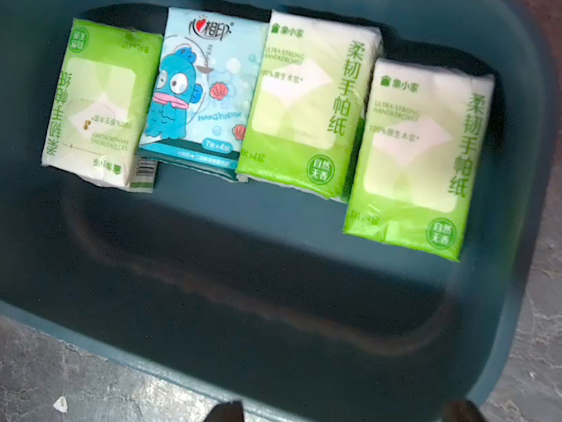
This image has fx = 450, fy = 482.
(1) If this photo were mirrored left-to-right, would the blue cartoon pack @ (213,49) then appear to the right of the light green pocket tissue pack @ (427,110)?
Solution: yes
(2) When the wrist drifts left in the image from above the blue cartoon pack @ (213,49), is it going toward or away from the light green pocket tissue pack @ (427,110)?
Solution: away from
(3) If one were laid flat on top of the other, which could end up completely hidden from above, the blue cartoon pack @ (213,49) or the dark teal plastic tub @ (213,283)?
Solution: the blue cartoon pack
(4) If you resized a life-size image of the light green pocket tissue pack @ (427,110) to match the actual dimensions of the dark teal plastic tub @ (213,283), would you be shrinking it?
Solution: no
